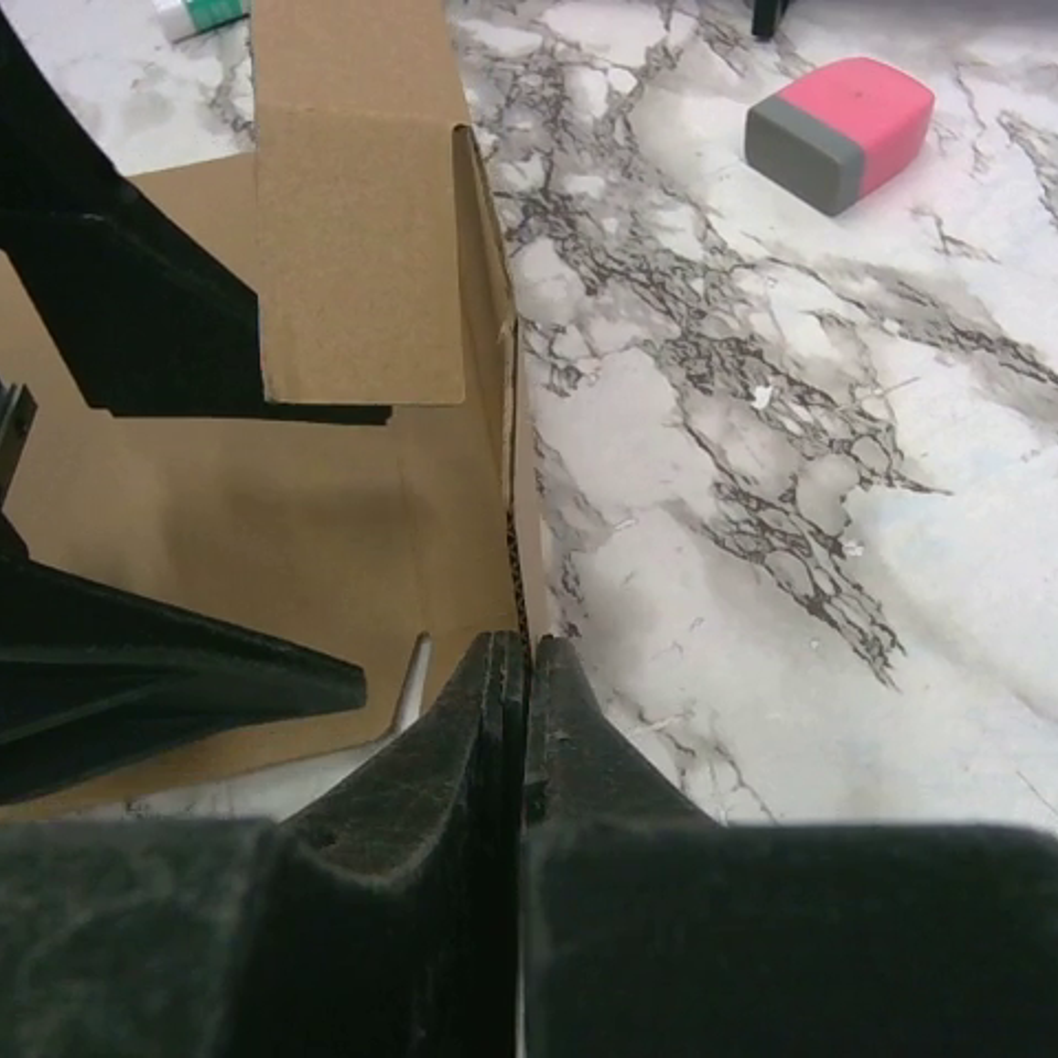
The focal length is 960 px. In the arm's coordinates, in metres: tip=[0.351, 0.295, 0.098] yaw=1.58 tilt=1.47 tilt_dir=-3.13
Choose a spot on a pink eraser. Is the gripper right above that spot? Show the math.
Pink eraser: pixel (836, 131)
Spot straight below the gripper: (575, 820)
Error right in the image ≈ 0.088 m
Error up in the image ≈ 0.205 m
Image right, in the arm's axes = (cos(yaw), sin(yaw)) = (cos(1.58), sin(1.58)) = (-0.009, 1.000)
Image up, in the arm's axes = (-sin(yaw), cos(yaw)) = (-1.000, -0.009)
Move = error right · image right + error up · image up = 0.088 · (-0.009, 1.000) + 0.205 · (-1.000, -0.009) = (-0.206, 0.086) m
New position = tip + move = (0.351, 0.295) + (-0.206, 0.086) = (0.145, 0.381) m
Distance to move = √((-0.206)² + 0.086²) = 0.223 m
Lined up (within 0.02 m)? 0.223 ≥ 0.02, so no
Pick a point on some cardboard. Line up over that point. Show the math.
Cardboard: pixel (342, 538)
Spot straight below the gripper: (575, 820)
Error right in the image ≈ -0.062 m
Error up in the image ≈ 0.079 m
Image right, in the arm's axes = (cos(yaw), sin(yaw)) = (cos(1.58), sin(1.58)) = (-0.009, 1.000)
Image up, in the arm's axes = (-sin(yaw), cos(yaw)) = (-1.000, -0.009)
Move = error right · image right + error up · image up = -0.062 · (-0.009, 1.000) + 0.079 · (-1.000, -0.009) = (-0.078, -0.063) m
New position = tip + move = (0.351, 0.295) + (-0.078, -0.063) = (0.273, 0.232) m
Distance to move = √((-0.078)² + (-0.063)²) = 0.100 m
Lined up before the move (within 0.02 m)? 0.100 ≥ 0.02, so no
